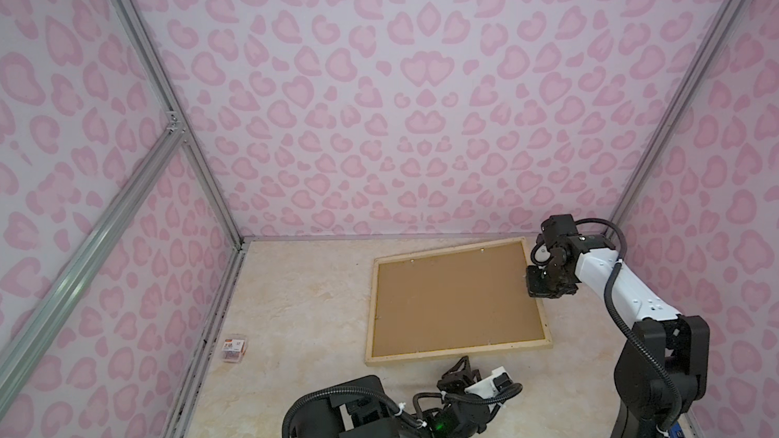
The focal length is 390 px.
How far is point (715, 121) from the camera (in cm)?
85.2
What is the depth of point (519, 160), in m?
1.061
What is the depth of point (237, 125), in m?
0.976
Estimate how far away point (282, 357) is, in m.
0.973
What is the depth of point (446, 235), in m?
1.245
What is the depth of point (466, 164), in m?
1.079
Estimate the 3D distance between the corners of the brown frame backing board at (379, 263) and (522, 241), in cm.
40.8
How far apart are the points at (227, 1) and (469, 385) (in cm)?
91.1
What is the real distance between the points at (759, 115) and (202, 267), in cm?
132.3
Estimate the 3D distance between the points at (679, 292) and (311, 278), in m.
0.971
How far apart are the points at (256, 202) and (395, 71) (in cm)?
55.9
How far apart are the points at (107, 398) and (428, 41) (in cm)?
97.2
